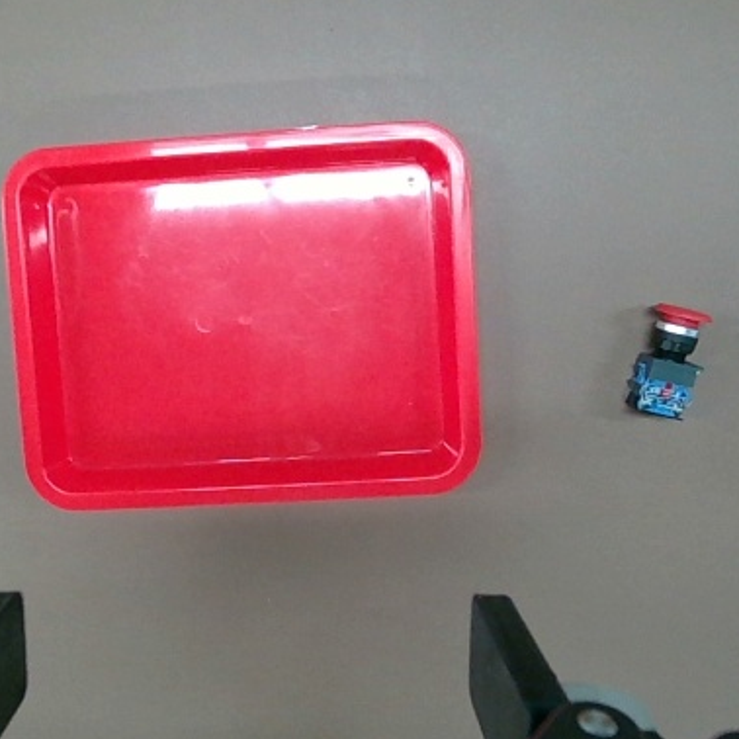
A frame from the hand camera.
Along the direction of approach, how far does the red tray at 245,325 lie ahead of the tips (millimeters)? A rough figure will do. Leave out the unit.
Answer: 409
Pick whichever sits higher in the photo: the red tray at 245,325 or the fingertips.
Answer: the red tray at 245,325
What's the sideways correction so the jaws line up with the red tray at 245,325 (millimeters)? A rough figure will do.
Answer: 29 to the left
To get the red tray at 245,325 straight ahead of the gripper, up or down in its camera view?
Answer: up
